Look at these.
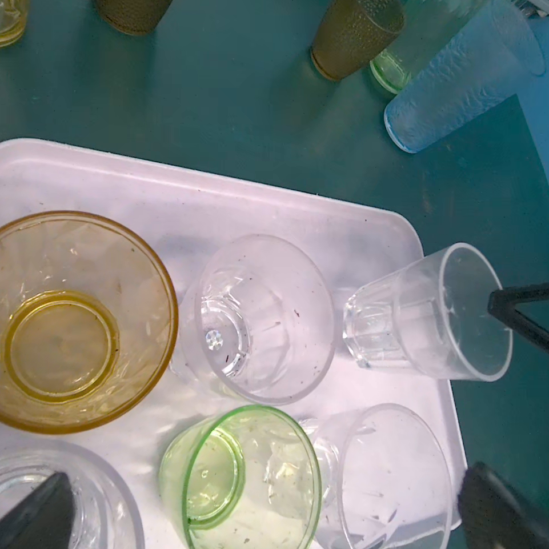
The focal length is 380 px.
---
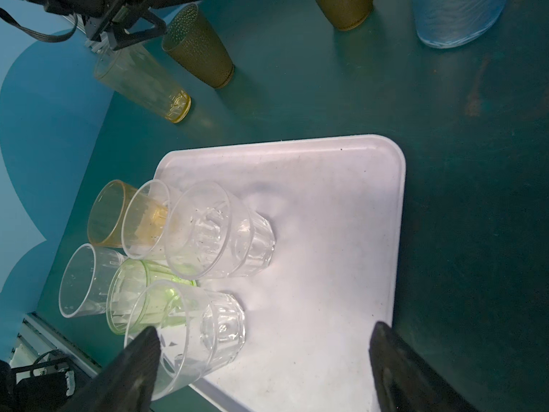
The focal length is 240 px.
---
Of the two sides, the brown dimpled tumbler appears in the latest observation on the left.
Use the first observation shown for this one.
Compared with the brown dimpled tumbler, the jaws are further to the left in the image.
